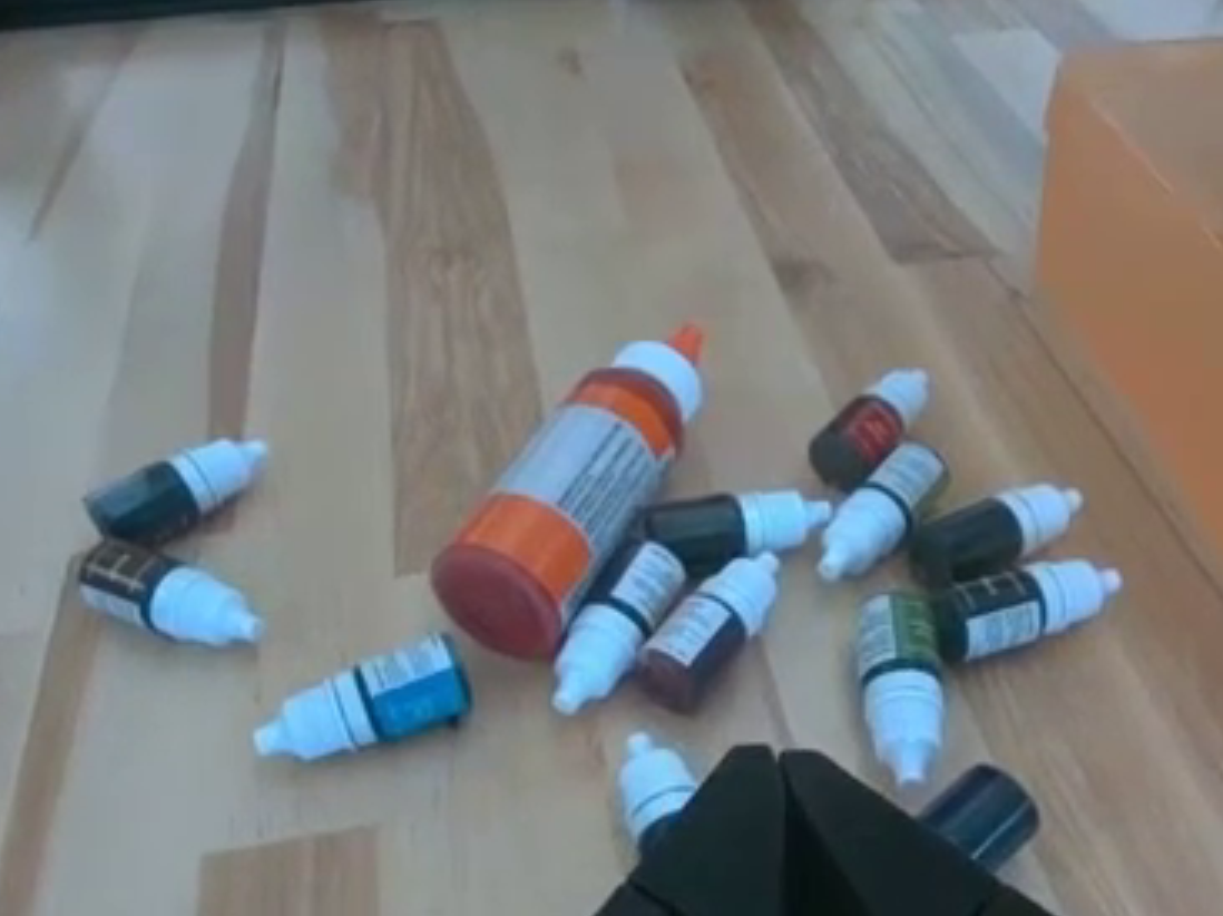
**In a copy of this image mirrored top-to-bottom, is the dark vial @ [997, 529] to the right or left of the larger red-orange bottle @ [539, 539]?**
right

**Suppose the larger red-orange bottle @ [539, 539] and the dark vial @ [997, 529] switched positions. On which side of the larger red-orange bottle @ [539, 539] would the dark vial @ [997, 529] then be, left or right?**
left

**Is the small food coloring vial @ [405, 693] less or more of a hazard to an arm working on the right side of the view than to one on the left?**
less

**Which half of the picture would contain the small food coloring vial @ [405, 693], right or left, after a flip that keeps the top and bottom edges where they are?**
right

